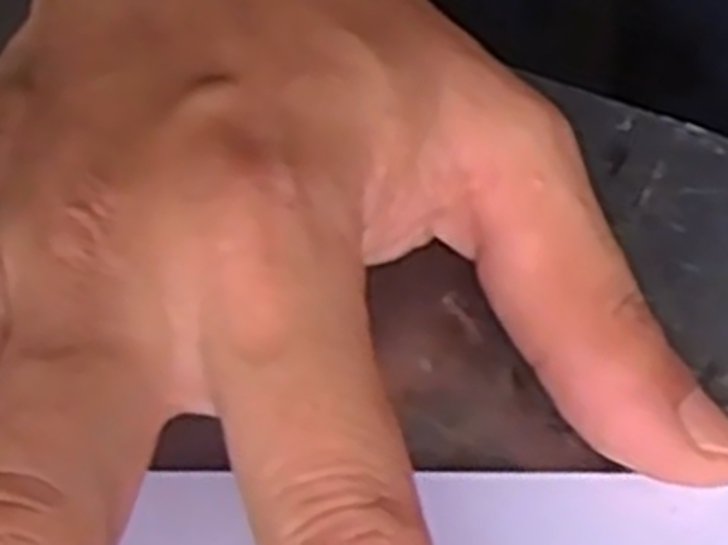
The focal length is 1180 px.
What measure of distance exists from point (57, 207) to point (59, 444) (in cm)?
3.8

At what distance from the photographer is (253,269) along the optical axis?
151mm

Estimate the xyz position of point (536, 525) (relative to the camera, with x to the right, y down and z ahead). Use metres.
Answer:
(0.025, 0.037, 0.176)

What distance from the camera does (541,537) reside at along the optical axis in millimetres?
175

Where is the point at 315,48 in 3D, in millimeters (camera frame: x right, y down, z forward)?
(-7, -33, 175)

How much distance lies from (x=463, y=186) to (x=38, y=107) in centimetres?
6.7

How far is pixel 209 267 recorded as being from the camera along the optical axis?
153mm

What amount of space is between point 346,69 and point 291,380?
5.0cm

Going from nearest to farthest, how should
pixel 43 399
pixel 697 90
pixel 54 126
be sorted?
pixel 43 399 → pixel 54 126 → pixel 697 90

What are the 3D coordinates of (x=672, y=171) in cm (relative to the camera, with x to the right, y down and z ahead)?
(5.6, -1.9, 22.3)

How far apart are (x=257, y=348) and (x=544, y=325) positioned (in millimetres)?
49

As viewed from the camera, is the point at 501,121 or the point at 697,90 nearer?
the point at 501,121

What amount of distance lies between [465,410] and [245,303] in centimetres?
5.4

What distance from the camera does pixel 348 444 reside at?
0.148 meters

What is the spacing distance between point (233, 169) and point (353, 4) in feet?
0.141

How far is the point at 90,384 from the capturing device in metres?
0.146

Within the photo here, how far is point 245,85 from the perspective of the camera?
168 mm

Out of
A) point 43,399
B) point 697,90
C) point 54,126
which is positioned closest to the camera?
point 43,399

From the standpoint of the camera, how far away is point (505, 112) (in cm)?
18.4

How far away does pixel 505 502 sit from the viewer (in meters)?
0.178

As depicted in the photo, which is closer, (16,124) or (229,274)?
(229,274)

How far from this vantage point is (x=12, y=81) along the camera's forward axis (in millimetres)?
195

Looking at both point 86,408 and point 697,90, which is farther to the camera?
point 697,90
